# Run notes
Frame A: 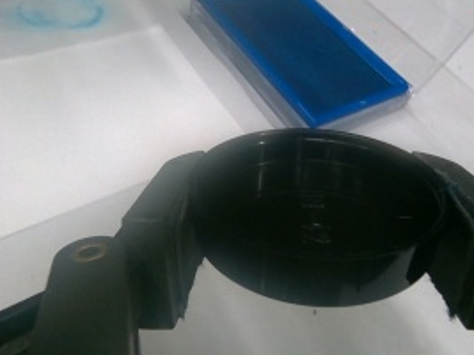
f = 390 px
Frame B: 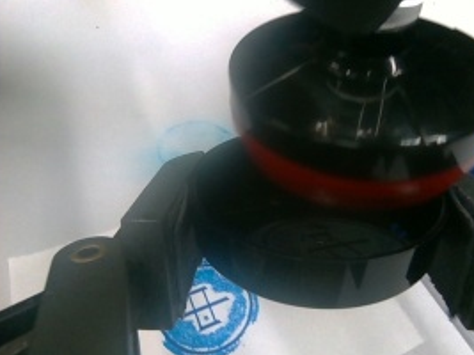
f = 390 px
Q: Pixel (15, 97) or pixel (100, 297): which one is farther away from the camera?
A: pixel (15, 97)
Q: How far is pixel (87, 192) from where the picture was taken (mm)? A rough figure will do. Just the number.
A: 206
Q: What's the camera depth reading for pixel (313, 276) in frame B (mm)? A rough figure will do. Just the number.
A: 66
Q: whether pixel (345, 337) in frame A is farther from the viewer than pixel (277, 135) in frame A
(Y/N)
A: Y
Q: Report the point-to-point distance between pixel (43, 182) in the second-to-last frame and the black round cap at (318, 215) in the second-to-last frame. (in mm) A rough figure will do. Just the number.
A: 138
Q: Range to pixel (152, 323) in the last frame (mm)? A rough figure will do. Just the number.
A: 75
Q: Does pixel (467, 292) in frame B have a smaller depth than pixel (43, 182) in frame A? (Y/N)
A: Y
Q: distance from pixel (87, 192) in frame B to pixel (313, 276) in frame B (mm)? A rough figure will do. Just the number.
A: 166
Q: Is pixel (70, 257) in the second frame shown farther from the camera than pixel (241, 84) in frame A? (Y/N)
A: N
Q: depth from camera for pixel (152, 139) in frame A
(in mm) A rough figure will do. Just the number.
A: 200
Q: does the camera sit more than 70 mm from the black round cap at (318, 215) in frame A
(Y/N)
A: Y
